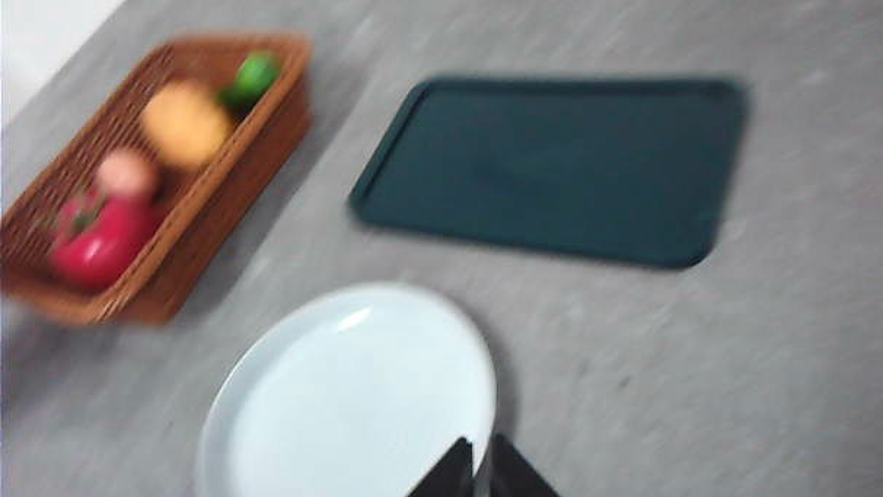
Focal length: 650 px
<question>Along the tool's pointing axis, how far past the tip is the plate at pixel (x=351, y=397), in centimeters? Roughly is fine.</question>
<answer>About 25 centimeters</answer>
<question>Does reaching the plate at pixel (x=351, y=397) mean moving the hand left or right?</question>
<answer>Left</answer>
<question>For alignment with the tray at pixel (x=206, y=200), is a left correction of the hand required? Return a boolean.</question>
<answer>True</answer>
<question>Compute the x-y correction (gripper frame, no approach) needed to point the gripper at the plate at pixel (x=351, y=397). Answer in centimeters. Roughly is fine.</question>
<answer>Left 8 centimeters / down 13 centimeters</answer>
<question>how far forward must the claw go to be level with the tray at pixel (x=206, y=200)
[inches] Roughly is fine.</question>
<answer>About 14 inches</answer>
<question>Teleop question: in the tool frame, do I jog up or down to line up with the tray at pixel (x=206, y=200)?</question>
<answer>Down</answer>
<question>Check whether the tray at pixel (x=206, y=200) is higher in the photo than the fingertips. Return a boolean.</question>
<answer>True</answer>
